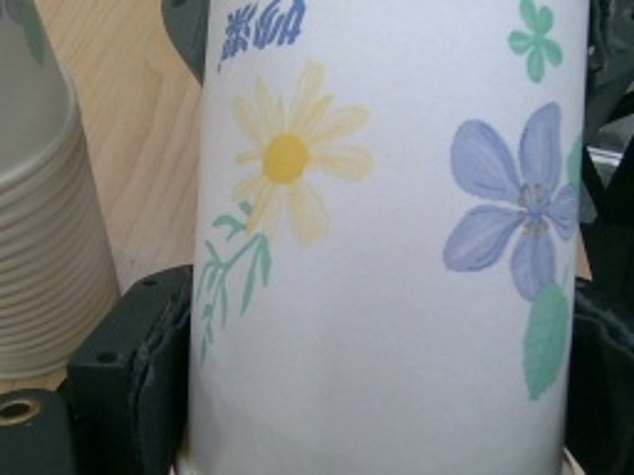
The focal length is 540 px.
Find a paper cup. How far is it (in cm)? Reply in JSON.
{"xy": [375, 463], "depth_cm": 6.6}
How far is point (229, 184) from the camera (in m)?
0.07
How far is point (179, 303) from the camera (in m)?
0.09
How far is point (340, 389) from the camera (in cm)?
6.6
